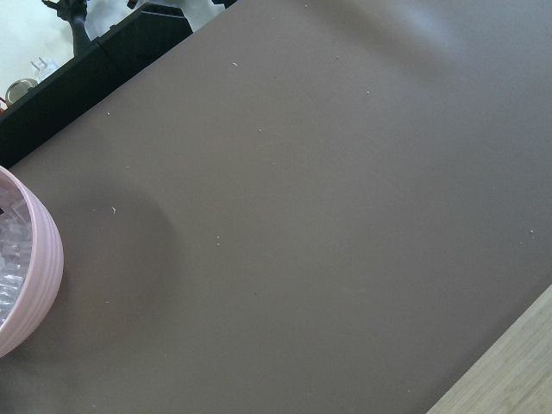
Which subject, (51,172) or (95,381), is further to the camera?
(51,172)

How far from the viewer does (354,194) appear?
1.323ft

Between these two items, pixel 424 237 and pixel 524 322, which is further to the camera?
pixel 424 237

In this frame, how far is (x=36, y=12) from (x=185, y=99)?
421mm

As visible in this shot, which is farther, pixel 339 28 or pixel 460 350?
pixel 339 28

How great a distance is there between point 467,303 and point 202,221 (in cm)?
26.3

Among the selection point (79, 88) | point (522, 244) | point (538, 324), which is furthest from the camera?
point (79, 88)

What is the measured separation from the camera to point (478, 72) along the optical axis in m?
0.428

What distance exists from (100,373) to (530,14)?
586 mm

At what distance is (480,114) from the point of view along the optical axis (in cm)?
41.3

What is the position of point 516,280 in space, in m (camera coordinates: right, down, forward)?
(0.214, 0.064, 0.357)

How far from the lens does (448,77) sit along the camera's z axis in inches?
16.96

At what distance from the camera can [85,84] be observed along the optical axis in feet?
1.526

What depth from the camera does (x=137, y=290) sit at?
0.401 metres

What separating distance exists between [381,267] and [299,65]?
0.246 m

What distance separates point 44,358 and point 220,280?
18.8 cm

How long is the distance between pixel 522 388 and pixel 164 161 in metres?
0.396

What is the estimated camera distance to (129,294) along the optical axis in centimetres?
40.1

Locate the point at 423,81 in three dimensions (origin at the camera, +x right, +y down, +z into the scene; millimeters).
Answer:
(158, -138, 433)

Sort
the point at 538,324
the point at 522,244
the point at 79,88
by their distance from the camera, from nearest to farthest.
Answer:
the point at 538,324 → the point at 522,244 → the point at 79,88

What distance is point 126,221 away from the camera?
42.7 centimetres

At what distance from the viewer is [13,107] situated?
1.430ft

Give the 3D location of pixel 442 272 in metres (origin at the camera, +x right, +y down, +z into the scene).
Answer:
(0.153, 0.058, 0.368)
